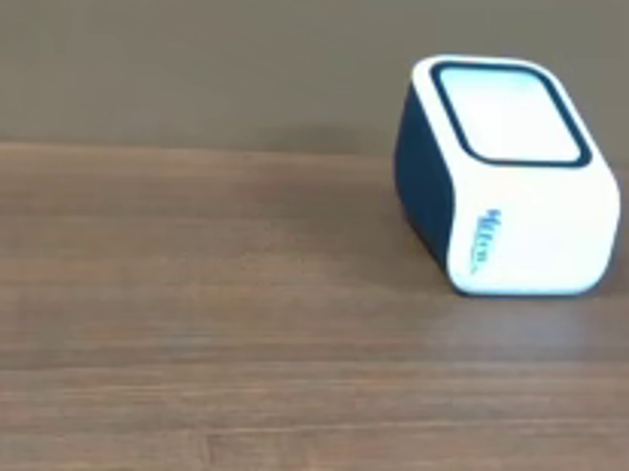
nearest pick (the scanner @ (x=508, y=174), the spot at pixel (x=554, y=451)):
The spot at pixel (x=554, y=451)
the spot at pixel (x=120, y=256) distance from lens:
19.5 inches
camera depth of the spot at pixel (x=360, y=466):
15.3 inches
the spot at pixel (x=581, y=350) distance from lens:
19.3 inches
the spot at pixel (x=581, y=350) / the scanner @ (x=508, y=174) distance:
3.6 inches
